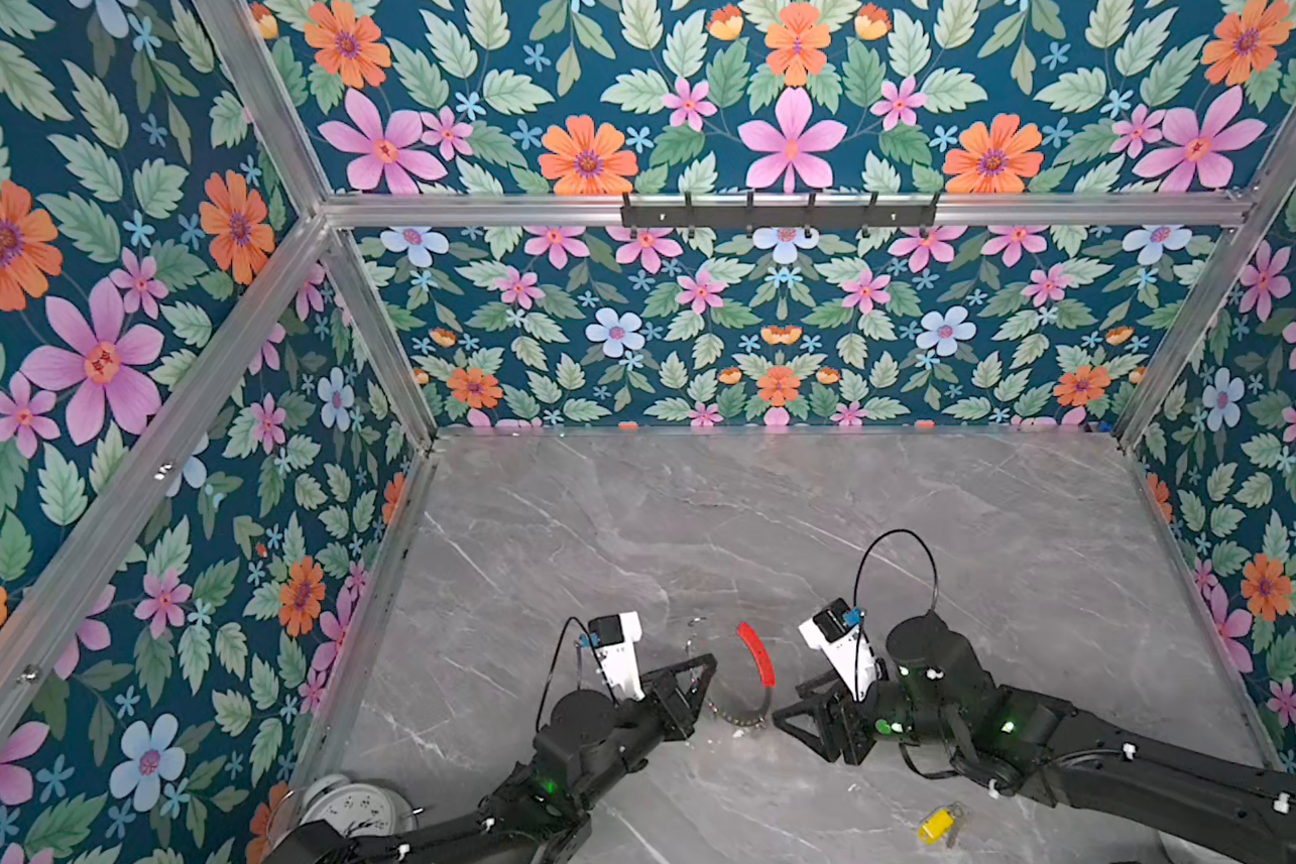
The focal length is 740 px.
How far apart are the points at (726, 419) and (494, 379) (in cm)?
38.0
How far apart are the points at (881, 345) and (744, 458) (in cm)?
28.0
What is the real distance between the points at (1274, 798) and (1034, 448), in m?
0.81
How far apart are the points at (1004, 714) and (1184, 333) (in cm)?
76.2
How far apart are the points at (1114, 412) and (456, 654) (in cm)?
110.2
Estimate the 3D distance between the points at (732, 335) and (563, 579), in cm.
44.3
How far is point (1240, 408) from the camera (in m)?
1.01
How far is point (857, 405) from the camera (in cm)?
123.5
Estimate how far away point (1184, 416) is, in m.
1.14
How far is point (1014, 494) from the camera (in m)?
1.16
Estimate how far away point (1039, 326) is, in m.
1.11
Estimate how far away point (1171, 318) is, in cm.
109.9
